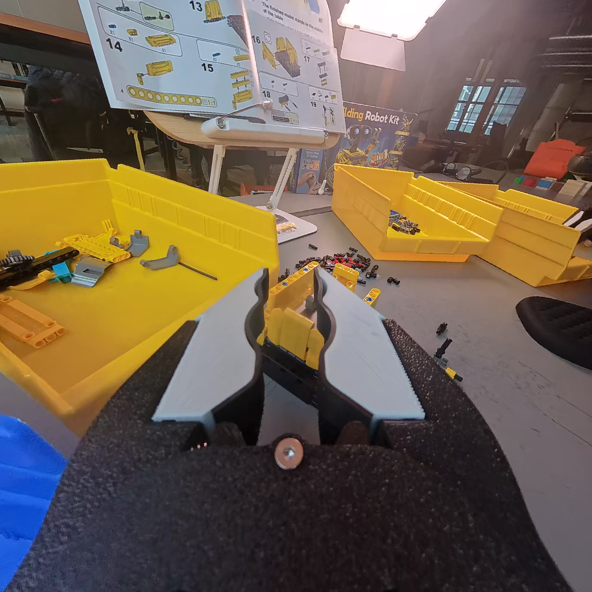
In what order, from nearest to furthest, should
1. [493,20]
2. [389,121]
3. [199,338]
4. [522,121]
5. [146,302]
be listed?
[199,338], [146,302], [389,121], [493,20], [522,121]

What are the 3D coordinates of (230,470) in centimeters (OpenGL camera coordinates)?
(-1.3, -3.5, -4.9)

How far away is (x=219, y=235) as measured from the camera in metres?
0.291

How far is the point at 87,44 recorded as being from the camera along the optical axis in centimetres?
110.5

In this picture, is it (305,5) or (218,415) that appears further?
(305,5)

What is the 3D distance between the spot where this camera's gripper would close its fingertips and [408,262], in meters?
0.351

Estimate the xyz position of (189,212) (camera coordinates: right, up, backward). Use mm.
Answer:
(-129, 100, -300)

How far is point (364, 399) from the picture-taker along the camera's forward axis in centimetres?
6.7

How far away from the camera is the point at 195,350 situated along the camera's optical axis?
8.2 cm

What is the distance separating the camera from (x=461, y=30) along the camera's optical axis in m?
1.444

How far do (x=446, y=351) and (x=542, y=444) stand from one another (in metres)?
0.099

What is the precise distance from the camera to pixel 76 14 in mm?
1437

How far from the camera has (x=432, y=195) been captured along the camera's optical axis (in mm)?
545

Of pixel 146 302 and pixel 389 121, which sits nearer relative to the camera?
pixel 146 302

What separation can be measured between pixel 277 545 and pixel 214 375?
1.68 inches

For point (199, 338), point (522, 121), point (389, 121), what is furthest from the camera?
point (522, 121)

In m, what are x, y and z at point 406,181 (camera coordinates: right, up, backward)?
(0.277, 0.287, -0.622)

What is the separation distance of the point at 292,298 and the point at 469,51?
2.539m

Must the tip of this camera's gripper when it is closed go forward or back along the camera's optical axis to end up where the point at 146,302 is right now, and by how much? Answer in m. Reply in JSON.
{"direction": "forward", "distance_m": 0.116}

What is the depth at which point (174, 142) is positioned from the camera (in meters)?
1.658

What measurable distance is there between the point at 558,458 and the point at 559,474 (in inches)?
0.57

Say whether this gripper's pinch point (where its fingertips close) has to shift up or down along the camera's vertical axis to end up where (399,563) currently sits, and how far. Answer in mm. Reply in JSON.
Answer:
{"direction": "down", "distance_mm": 56}

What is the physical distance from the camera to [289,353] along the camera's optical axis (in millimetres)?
202

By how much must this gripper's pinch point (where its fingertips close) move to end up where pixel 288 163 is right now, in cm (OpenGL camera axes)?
(-1.3, 22.8, -30.3)

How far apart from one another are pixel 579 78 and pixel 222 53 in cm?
669.9

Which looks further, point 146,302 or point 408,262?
point 408,262

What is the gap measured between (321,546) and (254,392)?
0.036 metres
